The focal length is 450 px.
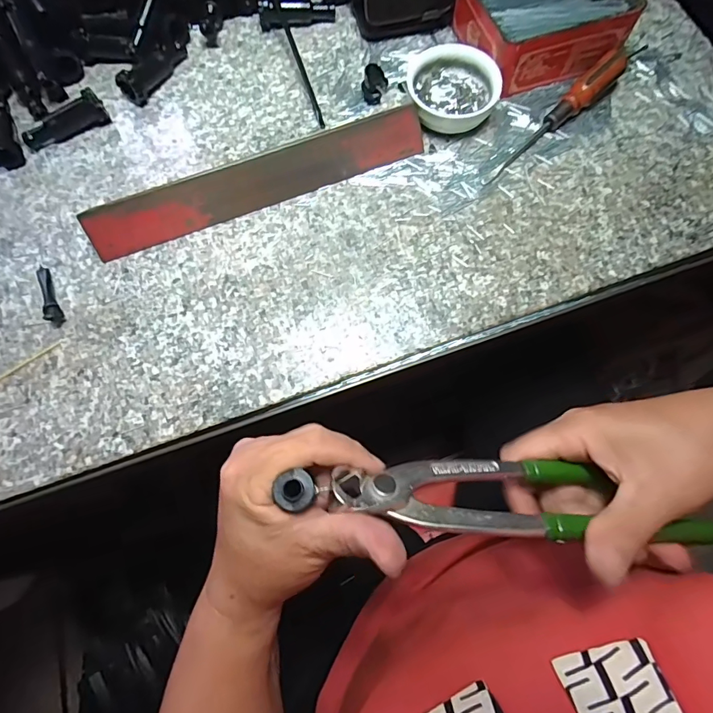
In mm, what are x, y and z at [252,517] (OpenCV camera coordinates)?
(-47, 73, 204)

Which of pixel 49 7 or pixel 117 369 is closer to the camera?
pixel 117 369

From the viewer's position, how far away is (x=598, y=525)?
0.21 metres

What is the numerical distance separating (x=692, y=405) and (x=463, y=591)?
173mm

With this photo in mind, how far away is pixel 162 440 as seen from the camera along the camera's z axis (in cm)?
29.6

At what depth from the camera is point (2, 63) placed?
365 millimetres

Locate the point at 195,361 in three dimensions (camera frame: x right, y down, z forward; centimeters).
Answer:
(-11.1, 0.4, 31.1)

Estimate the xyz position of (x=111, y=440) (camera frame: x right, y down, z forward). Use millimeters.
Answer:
(-160, 55, 294)

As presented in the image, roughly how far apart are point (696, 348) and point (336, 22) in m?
0.77

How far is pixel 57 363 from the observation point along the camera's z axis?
0.31m

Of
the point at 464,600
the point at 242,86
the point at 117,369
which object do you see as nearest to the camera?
the point at 464,600

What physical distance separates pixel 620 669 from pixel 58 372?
1.183ft

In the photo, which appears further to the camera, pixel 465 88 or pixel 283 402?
pixel 465 88

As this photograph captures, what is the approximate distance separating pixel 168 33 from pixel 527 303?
1.231 ft

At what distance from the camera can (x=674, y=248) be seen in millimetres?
336

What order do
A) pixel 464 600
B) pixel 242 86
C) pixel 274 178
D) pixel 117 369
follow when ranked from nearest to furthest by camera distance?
pixel 464 600 < pixel 117 369 < pixel 274 178 < pixel 242 86

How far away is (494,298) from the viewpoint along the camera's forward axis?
1.064 feet

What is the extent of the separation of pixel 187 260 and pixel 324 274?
0.10 meters

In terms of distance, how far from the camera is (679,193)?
1.154 ft

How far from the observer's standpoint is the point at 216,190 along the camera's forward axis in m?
0.34

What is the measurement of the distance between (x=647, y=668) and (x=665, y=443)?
0.316 feet

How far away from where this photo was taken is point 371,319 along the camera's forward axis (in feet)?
1.05

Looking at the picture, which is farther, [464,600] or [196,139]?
[196,139]
